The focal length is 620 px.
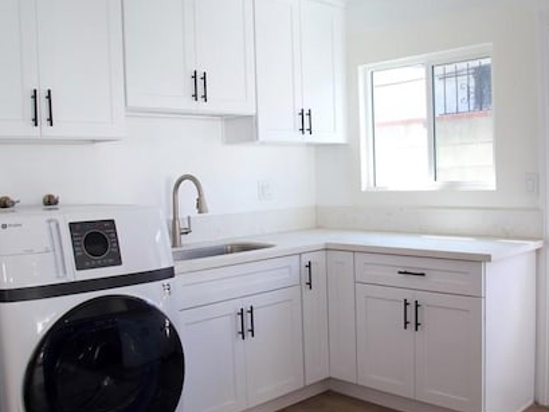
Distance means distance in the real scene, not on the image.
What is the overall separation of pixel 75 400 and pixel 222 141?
1.82 metres

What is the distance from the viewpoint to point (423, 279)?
294 centimetres

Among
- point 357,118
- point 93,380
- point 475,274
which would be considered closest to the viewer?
point 93,380

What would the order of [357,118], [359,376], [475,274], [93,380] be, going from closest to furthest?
[93,380]
[475,274]
[359,376]
[357,118]

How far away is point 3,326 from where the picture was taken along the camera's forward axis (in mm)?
2050

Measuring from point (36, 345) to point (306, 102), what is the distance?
7.10 feet

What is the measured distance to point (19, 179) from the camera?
2804 millimetres

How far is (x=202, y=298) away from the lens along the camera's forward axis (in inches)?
110

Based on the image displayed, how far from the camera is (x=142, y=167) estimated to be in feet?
10.6

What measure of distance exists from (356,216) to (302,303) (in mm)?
923

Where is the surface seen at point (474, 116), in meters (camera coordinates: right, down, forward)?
(1.13, -0.51, 3.48)

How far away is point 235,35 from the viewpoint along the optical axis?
3.30 m

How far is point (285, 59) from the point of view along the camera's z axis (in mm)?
3557

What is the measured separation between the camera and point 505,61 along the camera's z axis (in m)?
3.25

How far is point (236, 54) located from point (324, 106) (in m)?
0.74

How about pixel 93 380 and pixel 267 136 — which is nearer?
pixel 93 380

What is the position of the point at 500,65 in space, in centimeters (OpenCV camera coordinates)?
(120, -75, 327)

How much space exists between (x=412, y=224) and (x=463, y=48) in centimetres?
104

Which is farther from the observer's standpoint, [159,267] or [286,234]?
[286,234]

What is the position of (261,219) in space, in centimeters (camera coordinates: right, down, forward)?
(-8, 8, 382)

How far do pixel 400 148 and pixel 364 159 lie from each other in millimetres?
240

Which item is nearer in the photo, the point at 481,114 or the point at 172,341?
the point at 172,341

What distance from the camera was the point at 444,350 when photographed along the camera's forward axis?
2886 millimetres
